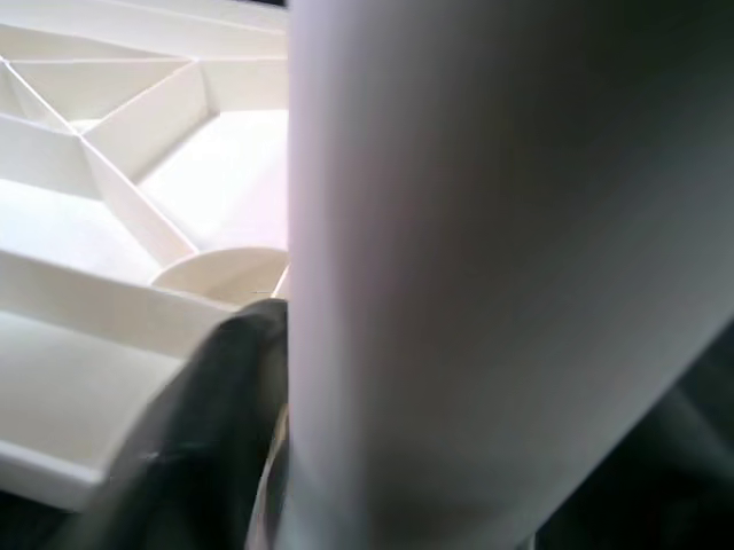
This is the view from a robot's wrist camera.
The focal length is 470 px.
1. what is distance between the surface at (161, 59) and the surface at (450, 104)
Tell me briefly.
Roughly 31.3 cm in a straight line.
2. Quick one: depth of the surface at (598, 355)? Tell me briefly.
It's about 5.1 cm away.
3. Quick one: depth of the surface at (254, 311)? Tell me briefly.
Roughly 7.8 cm.
4. Of the surface at (450, 104) and the surface at (161, 59), which is a longer way from the camera? Tell me briefly.
The surface at (161, 59) is the farther one.
5. What's the camera depth reading for the surface at (266, 440)? Tell me briefly.
About 6.5 cm.
6. how far is it the surface at (598, 355) to the surface at (254, 311)
Tell me briefly.
It comes to 5.2 cm.
7. The surface at (559, 126) — depth? Tell me briefly.
Somewhere near 3.8 cm.
